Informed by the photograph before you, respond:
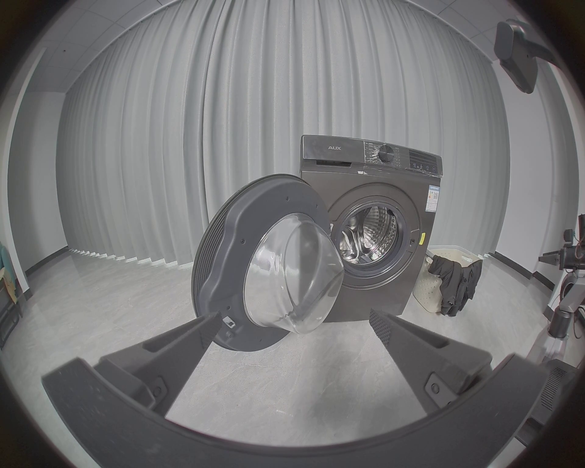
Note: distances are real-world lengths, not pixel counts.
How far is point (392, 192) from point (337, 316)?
0.625m

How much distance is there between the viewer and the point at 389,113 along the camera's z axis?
0.876 metres

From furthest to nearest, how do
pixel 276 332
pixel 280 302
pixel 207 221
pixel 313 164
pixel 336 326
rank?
1. pixel 207 221
2. pixel 336 326
3. pixel 313 164
4. pixel 276 332
5. pixel 280 302

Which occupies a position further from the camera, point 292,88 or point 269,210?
point 292,88

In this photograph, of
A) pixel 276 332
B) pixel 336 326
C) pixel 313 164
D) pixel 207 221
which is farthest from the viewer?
pixel 207 221

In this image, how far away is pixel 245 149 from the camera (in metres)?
0.976

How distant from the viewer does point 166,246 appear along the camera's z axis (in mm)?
1168

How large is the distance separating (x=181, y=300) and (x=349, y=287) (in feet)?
3.263

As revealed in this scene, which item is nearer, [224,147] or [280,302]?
[280,302]

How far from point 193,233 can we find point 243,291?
1072mm

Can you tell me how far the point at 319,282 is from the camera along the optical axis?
0.326 meters

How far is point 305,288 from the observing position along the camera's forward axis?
0.295m

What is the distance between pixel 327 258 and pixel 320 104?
1.006 meters

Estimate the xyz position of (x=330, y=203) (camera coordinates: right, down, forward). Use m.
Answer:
(0.135, -0.107, 0.547)

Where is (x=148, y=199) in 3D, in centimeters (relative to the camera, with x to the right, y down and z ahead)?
(-119.6, -28.5, 102.3)

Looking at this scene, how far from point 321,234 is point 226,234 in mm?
226

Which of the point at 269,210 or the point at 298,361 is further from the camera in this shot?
the point at 298,361

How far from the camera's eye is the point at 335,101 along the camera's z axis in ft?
2.841

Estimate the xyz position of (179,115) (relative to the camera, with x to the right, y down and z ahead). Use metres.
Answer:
(-0.822, -0.860, 0.828)

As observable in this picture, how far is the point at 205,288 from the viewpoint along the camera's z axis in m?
0.229

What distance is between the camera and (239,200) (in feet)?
0.819

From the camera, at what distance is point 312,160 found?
0.497m

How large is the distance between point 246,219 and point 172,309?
3.150ft
